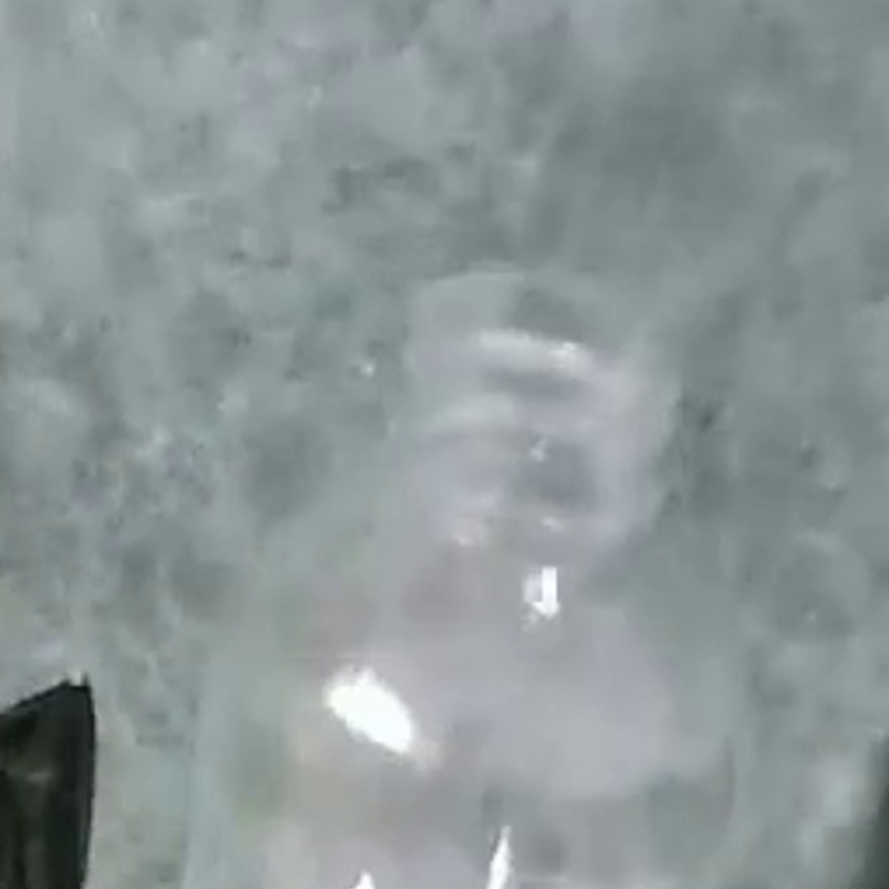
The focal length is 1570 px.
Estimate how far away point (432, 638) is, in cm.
13.6
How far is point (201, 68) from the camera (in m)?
0.126
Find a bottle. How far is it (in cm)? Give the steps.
Pixel: (463, 831)
Opposite edges: (198, 783), (730, 850)
Size in the image = √((730 − 198)² + (850 − 783)²) = 536 px
Actual size ≈ 5.2 cm
Distance = focal length × actual size ÷ size in the image = 1570 × 5.2 ÷ 536 = 15.2 cm
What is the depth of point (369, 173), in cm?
12.9
